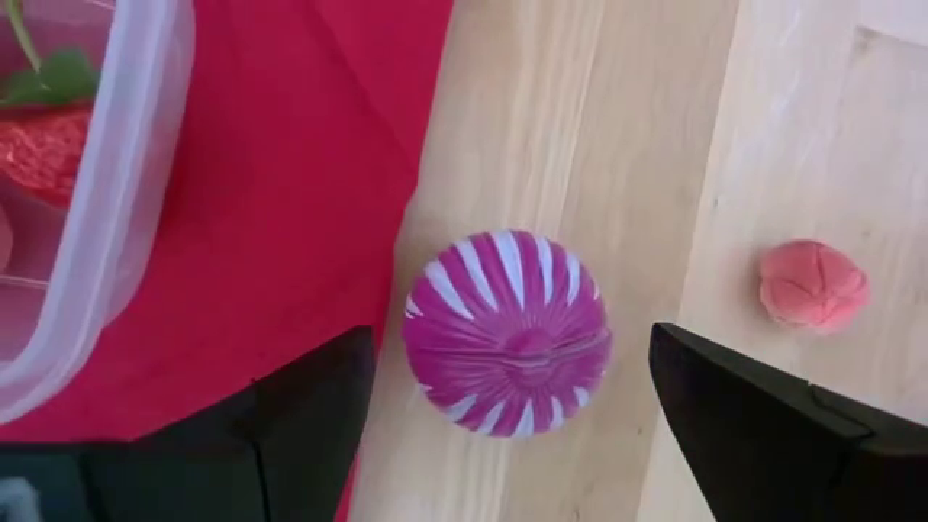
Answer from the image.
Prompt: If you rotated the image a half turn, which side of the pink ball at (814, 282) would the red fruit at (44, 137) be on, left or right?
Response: Right.

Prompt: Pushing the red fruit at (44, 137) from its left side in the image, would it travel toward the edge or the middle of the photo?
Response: The middle.

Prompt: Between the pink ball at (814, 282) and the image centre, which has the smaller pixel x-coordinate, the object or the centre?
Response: The centre.

